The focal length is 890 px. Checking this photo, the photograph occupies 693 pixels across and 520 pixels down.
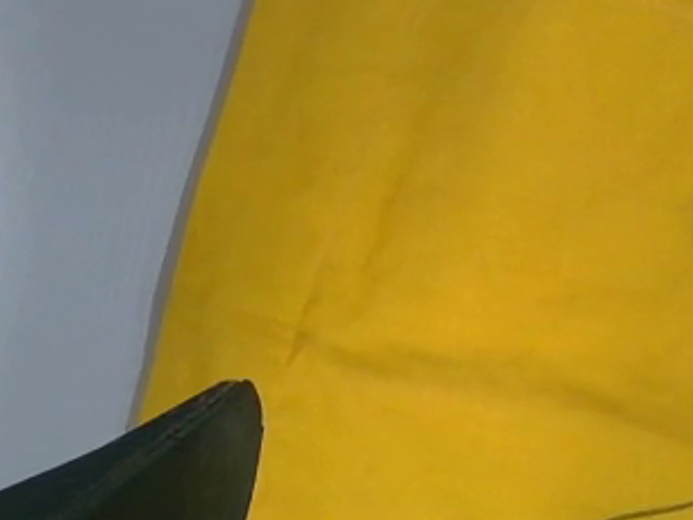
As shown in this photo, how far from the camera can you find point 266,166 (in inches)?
11.21

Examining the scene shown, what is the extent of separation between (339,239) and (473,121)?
5.8 centimetres

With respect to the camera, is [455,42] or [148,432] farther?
[455,42]

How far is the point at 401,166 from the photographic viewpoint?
0.290 meters

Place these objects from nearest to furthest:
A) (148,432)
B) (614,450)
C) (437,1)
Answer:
(148,432) < (437,1) < (614,450)

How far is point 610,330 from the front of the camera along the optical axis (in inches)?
12.48

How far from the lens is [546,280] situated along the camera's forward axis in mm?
308

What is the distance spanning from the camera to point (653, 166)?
0.301 metres

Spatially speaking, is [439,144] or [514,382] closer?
[439,144]

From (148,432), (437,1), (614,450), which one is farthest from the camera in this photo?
(614,450)

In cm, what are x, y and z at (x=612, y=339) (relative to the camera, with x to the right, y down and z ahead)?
(9.8, 2.9, 31.8)

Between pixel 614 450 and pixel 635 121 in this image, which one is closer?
pixel 635 121

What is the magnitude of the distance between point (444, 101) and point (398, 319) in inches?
2.95

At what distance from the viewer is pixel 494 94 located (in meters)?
0.286

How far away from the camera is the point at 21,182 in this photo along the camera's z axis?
0.278m

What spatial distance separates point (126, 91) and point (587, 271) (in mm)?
162

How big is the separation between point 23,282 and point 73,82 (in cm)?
6.3

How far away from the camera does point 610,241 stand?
0.307 metres

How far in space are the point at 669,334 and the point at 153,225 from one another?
187 mm

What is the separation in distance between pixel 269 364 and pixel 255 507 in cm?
5.4

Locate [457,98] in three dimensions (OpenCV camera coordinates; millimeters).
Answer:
(36, -52, 286)

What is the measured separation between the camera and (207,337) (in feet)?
0.977

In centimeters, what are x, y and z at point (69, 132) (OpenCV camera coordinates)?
(-7.9, -3.7, 27.6)
